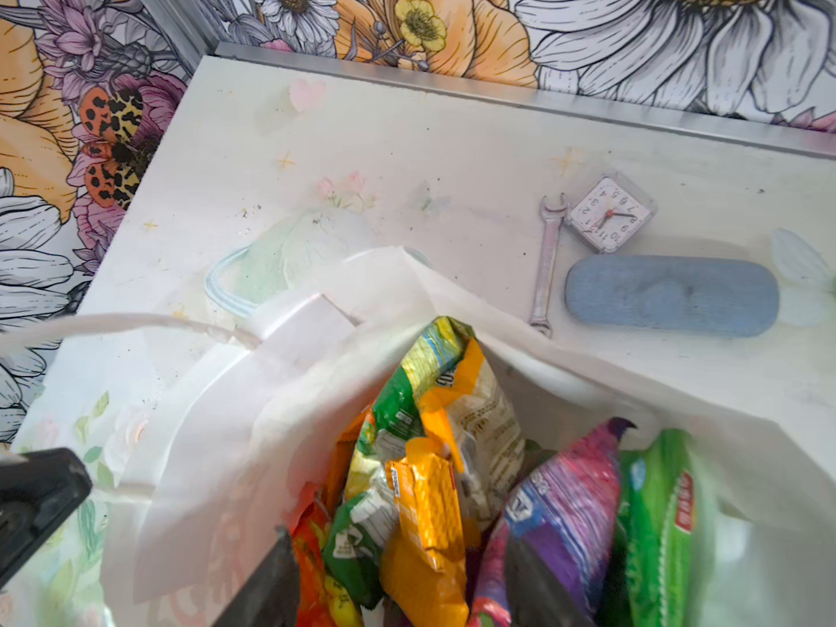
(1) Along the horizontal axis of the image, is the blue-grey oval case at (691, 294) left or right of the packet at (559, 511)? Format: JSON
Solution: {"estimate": "right"}
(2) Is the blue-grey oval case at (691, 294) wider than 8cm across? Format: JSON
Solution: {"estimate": false}
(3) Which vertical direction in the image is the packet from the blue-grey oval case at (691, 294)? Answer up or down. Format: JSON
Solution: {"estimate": "down"}
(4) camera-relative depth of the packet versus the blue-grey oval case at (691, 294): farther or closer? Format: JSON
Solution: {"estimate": "closer"}
